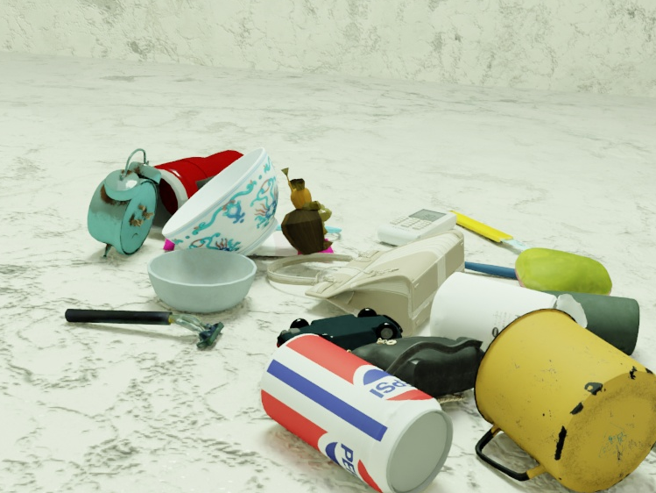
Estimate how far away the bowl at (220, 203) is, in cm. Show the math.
Opposite edges: (165, 238), (266, 151)
Real span across the line of sight ≈ 14.6 cm
Span in pixels = sqrt((266 - 165)^2 + (238 - 151)^2) = 133 px
Focal length ≈ 800 px
Distance = focal length * real span / span in pixels = 800 * 14.6 / 133 = 87.8 cm
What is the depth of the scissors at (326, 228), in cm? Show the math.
Opposite edges: (276, 227), (341, 229)
Real span across the line of sight ≈ 8.1 cm
Span in pixels = sqrt((341 - 276)^2 + (229 - 227)^2) = 65 px
Distance = focal length * real span / span in pixels = 800 * 8.1 / 65 = 99.7 cm
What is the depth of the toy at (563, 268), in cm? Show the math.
Opposite edges: (514, 267), (609, 273)
Real span across the line of sight ≈ 10.4 cm
Span in pixels = sqrt((609 - 514)^2 + (273 - 267)^2) = 95 px
Distance = focal length * real span / span in pixels = 800 * 10.4 / 95 = 87.6 cm
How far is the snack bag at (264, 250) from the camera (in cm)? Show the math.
Opposite edges: (162, 247), (330, 247)
Real span across the line of sight ≈ 19.9 cm
Span in pixels = 330 - 162 = 168 px
Distance = focal length * real span / span in pixels = 800 * 19.9 / 168 = 94.8 cm
